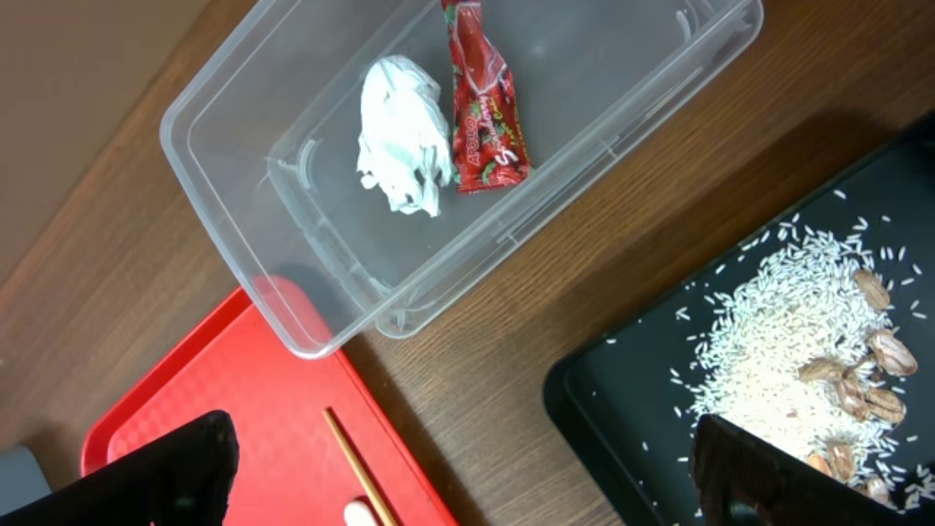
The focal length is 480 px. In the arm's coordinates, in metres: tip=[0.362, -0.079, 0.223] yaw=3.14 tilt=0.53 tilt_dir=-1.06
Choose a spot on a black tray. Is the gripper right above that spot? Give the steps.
Black tray: at (611, 393)
Spot straight below the gripper: (561, 324)
Offset right in the picture ~ 0.031 m
Offset up in the picture ~ -0.043 m
Picture right, in the arm's axes = (cos(yaw), sin(yaw)) = (cos(3.14), sin(3.14)) = (-1.000, 0.002)
Picture up, in the arm's axes = (-sin(yaw), cos(yaw)) = (-0.002, -1.000)
Move = offset right * picture right + offset up * picture up = 0.031 * (-1.000, 0.002) + (-0.043) * (-0.002, -1.000) = (-0.031, 0.043) m
Goal = tip + move = (0.362, -0.079) + (-0.031, 0.043) = (0.331, -0.036) m
Length of the move = sqrt((-0.031)**2 + 0.043**2) = 0.053 m
Lined up (within 0.02 m)? 0.053 >= 0.02, so no
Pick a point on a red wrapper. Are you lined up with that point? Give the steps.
Red wrapper: at (491, 158)
Spot straight below the gripper: (561, 324)
Offset right in the picture ~ -0.043 m
Offset up in the picture ~ 0.109 m
Picture right, in the arm's axes = (cos(yaw), sin(yaw)) = (cos(3.14), sin(3.14)) = (-1.000, 0.002)
Picture up, in the arm's axes = (-sin(yaw), cos(yaw)) = (-0.002, -1.000)
Move = offset right * picture right + offset up * picture up = -0.043 * (-1.000, 0.002) + 0.109 * (-0.002, -1.000) = (0.043, -0.109) m
Goal = tip + move = (0.362, -0.079) + (0.043, -0.109) = (0.405, -0.188) m
Length of the move = sqrt(0.043**2 + (-0.109)**2) = 0.117 m
Lined up (within 0.02 m)? 0.117 >= 0.02, so no
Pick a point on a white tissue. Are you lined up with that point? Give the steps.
White tissue: at (403, 133)
Spot straight below the gripper: (561, 324)
Offset right in the picture ~ -0.101 m
Offset up in the picture ~ 0.128 m
Picture right, in the arm's axes = (cos(yaw), sin(yaw)) = (cos(3.14), sin(3.14)) = (-1.000, 0.002)
Picture up, in the arm's axes = (-sin(yaw), cos(yaw)) = (-0.002, -1.000)
Move = offset right * picture right + offset up * picture up = -0.101 * (-1.000, 0.002) + 0.128 * (-0.002, -1.000) = (0.101, -0.128) m
Goal = tip + move = (0.362, -0.079) + (0.101, -0.128) = (0.463, -0.207) m
Length of the move = sqrt(0.101**2 + (-0.128)**2) = 0.163 m
Lined up (within 0.02 m)? 0.163 >= 0.02, so no
